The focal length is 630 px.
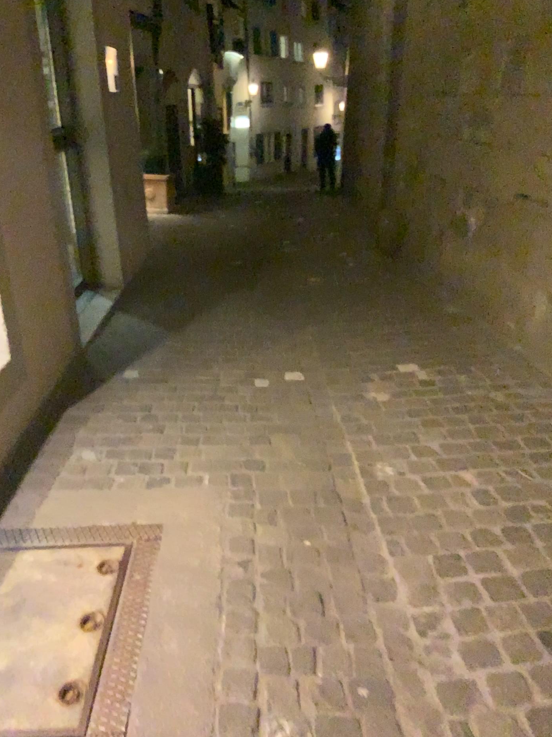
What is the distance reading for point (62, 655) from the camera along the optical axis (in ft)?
5.36

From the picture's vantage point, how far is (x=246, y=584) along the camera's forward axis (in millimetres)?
1883

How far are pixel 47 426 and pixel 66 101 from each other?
1.71 metres

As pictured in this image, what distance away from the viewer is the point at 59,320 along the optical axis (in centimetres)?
303

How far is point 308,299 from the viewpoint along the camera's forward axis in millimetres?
4684

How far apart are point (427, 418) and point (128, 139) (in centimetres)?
329

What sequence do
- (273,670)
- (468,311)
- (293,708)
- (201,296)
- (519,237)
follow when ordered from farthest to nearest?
(201,296)
(468,311)
(519,237)
(273,670)
(293,708)

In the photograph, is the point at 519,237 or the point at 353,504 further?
the point at 519,237

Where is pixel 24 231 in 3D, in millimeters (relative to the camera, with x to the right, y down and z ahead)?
(-1045, -570, 2616)

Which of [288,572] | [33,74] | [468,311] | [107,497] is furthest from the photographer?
[468,311]

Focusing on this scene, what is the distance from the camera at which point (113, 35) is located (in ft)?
14.8

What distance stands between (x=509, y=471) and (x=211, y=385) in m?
1.49

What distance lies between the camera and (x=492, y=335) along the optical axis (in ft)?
12.5

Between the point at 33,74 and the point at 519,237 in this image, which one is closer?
the point at 33,74

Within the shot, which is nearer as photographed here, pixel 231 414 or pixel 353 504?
pixel 353 504

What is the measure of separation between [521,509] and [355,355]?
1.59m

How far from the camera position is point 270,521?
7.11 ft

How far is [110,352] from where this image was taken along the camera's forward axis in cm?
358

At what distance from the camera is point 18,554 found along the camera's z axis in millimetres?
1991

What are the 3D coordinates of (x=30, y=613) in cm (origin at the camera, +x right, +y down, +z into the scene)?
(-69, 68, 177)

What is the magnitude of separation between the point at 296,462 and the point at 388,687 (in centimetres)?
107

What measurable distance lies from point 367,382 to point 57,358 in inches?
60.6

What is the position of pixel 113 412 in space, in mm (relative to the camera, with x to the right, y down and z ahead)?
(-749, 201, 2907)
